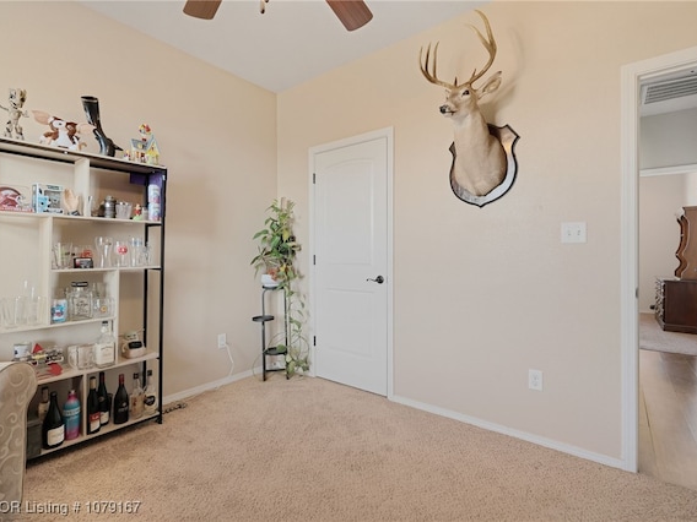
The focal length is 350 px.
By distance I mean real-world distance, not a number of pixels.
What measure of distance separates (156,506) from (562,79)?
3075 millimetres

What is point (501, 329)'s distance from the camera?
231cm

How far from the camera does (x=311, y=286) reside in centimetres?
334

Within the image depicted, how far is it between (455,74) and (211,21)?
173cm

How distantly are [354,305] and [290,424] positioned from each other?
1.08 metres

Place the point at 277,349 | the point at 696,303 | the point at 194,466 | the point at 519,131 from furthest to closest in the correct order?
the point at 696,303, the point at 277,349, the point at 519,131, the point at 194,466

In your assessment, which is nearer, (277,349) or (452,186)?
(452,186)

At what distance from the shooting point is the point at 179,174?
2798 mm

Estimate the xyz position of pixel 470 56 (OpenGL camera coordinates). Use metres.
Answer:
(0.82, 1.38, -2.41)

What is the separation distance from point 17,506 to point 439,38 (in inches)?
134

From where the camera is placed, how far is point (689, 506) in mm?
1613

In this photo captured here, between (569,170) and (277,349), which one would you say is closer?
(569,170)

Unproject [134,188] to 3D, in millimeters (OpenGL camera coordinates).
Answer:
(-1564, 533, -2552)

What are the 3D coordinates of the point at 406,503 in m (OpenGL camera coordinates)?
(0.27, -1.12, -1.64)

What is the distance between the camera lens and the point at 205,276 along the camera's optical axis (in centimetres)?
298

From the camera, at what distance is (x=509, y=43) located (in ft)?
7.37

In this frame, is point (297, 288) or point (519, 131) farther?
point (297, 288)

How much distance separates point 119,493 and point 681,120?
5.63 metres

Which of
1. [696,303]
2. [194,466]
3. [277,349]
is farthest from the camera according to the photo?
[696,303]

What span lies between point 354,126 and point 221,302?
1912 millimetres

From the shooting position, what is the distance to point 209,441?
2.14 meters

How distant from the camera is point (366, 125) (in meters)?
2.94

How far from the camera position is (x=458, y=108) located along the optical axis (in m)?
2.13
